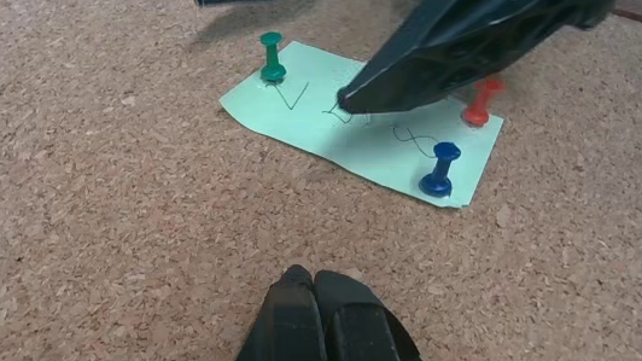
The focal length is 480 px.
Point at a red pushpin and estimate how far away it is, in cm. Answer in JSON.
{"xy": [476, 114], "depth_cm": 14.7}
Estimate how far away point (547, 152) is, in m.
0.145
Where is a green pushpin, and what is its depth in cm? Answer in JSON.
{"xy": [272, 74], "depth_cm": 15.2}
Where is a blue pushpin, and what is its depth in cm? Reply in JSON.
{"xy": [436, 184], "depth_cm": 12.8}
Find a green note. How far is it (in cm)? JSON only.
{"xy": [385, 147], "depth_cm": 13.9}
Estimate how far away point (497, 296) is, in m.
0.112
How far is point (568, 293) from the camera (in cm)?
11.4
